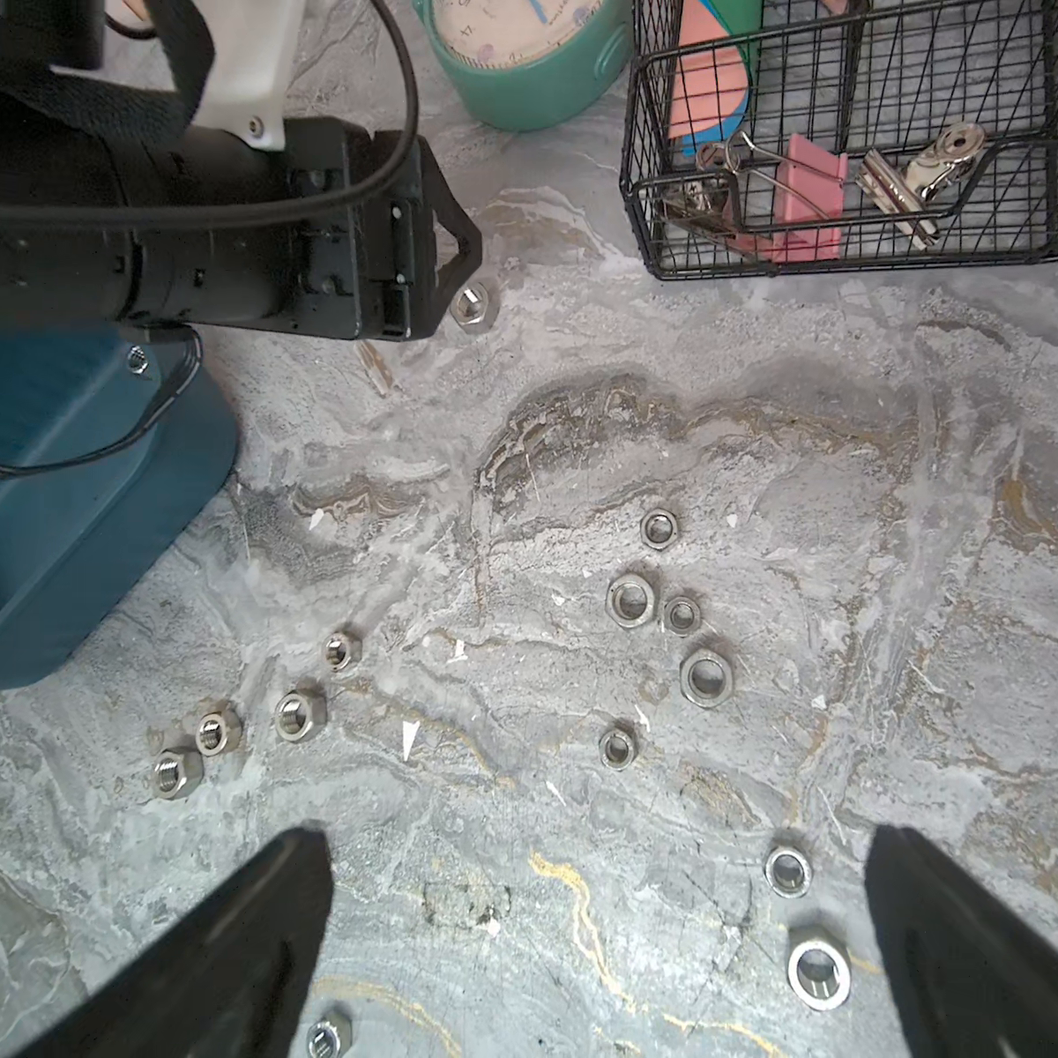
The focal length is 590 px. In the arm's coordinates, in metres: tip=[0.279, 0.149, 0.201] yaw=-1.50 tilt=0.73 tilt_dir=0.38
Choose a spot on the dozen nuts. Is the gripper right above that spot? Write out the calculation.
Dozen nuts: pixel (705, 675)
Going straight down, the gripper lands at: (714, 735)
Offset right in the picture ≈ -0.003 m
Offset up in the picture ≈ 0.025 m
Picture right, in the arm's axes = (cos(yaw), sin(yaw)) = (cos(-1.50), sin(-1.50)) = (0.071, -0.997)
Picture up, in the arm's axes = (-sin(yaw), cos(yaw)) = (0.997, 0.071)
Move = offset right × picture right + offset up × picture up = -0.003 × (0.071, -0.997) + 0.025 × (0.997, 0.071) = (0.025, 0.005) m
Goal = tip + move = (0.279, 0.149) + (0.025, 0.005) = (0.304, 0.154) m
Distance to move = √(0.025² + 0.005²) = 0.025 m
Lined up (within 0.02 m)? 0.025 ≥ 0.02, so no
